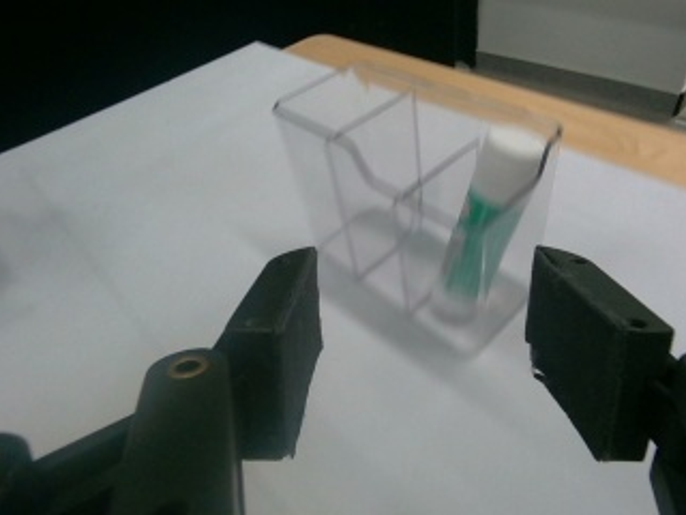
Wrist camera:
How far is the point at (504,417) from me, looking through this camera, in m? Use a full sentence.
The camera sees the point at (504,417) at a depth of 0.205 m.
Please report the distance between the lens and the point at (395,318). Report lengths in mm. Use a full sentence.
The z-distance from the camera to the point at (395,318) is 258 mm.
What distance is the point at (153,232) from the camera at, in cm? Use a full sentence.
From the viewpoint of this photo, the point at (153,232) is 35.7 cm away.
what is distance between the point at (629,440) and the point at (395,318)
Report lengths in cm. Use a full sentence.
The distance of the point at (629,440) from the point at (395,318) is about 18.8 cm.
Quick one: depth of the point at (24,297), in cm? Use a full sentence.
Along the camera's viewing axis, the point at (24,297) is 33.0 cm out.
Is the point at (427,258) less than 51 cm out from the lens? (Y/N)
Y
